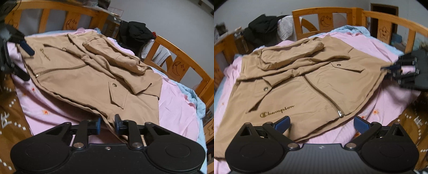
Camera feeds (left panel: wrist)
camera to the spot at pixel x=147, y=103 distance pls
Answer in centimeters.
roughly 27.5 cm
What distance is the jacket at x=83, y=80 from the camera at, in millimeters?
roughly 260 mm
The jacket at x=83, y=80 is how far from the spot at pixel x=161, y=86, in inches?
roughly 12.6 in
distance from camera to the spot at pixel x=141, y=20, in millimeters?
roughly 1894 mm
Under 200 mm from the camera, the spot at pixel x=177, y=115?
no
